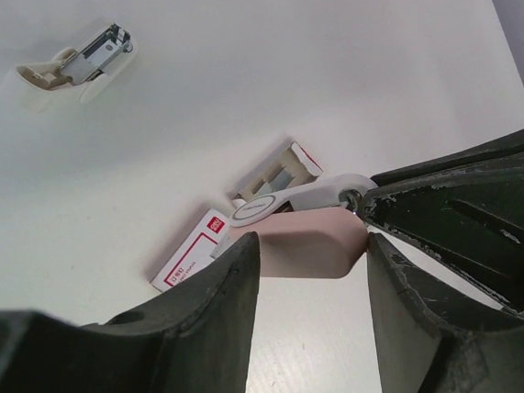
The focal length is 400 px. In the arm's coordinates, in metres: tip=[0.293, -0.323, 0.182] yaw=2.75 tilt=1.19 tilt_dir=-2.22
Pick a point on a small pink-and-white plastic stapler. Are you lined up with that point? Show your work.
Small pink-and-white plastic stapler: pixel (302, 243)
Spot straight below the gripper: (312, 242)
Offset right in the picture ≈ -0.007 m
Offset up in the picture ≈ -0.002 m
Picture right, in the arm's axes = (cos(yaw), sin(yaw)) = (cos(2.75), sin(2.75)) = (-0.924, 0.382)
Picture up, in the arm's axes = (-sin(yaw), cos(yaw)) = (-0.382, -0.924)
Move = offset right · picture right + offset up · picture up = -0.007 · (-0.924, 0.382) + (-0.002) · (-0.382, -0.924) = (0.007, -0.001) m
Goal = tip + move = (0.293, -0.323) + (0.007, -0.001) = (0.300, -0.324) m
Length of the move = √(0.007² + (-0.001)²) = 0.007 m
Lined up (within 0.02 m)? 0.007 < 0.02, so yes
